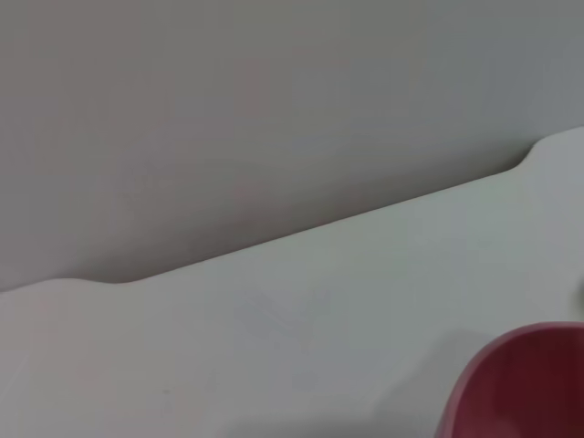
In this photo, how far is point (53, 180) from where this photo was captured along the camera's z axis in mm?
329

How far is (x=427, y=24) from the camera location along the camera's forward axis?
35.1 centimetres

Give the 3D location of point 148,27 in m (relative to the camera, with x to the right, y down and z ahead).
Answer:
(-0.071, -0.100, 0.288)

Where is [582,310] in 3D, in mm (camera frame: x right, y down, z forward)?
(188, 57, 356)

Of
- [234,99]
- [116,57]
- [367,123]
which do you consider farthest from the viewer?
[367,123]

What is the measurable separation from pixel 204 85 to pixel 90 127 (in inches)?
2.69

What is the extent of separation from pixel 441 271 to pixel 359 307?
6.6cm

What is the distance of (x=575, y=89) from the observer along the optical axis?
17.69 inches

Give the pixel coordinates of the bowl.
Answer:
(520, 384)

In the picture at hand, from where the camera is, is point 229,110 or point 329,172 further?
point 329,172

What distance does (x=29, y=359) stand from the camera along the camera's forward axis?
1.119ft

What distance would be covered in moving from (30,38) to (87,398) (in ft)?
0.65

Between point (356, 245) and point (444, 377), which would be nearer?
point (444, 377)

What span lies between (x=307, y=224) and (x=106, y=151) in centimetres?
17.3

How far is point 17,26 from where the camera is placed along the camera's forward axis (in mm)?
265

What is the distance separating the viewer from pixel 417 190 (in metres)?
0.46

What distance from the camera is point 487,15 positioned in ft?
1.19

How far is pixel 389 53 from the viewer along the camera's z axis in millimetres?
355
